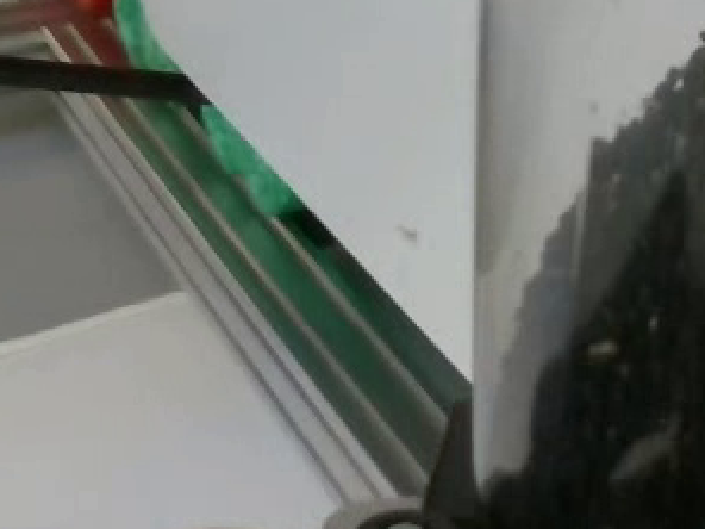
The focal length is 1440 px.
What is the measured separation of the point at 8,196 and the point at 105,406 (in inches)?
9.04

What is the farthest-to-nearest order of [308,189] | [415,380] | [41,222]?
[41,222] > [415,380] > [308,189]

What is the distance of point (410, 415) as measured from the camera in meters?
0.723

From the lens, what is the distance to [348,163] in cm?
59.0

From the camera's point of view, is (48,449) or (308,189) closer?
(308,189)

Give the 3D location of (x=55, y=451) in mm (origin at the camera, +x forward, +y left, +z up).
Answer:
(808, 163, -103)

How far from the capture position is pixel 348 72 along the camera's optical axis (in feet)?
1.859

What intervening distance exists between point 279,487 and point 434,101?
0.333 meters

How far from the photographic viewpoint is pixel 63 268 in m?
0.943

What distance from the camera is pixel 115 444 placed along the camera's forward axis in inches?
31.91

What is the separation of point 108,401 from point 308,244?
5.73 inches

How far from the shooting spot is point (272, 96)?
646 mm

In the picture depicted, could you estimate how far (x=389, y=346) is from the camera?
767 mm

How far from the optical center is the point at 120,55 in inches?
40.32

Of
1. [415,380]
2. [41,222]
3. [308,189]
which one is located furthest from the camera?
[41,222]

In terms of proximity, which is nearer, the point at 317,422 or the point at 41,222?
the point at 317,422

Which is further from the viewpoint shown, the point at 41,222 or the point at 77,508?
the point at 41,222

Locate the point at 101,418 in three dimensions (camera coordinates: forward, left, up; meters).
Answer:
(0.829, 0.142, -0.087)

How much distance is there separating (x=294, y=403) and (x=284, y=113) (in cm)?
19.7

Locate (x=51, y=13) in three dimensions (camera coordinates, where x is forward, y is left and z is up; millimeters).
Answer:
(1080, 224, 188)

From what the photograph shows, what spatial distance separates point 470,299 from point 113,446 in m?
0.344

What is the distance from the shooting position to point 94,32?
3.456 ft

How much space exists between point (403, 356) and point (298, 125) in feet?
0.591
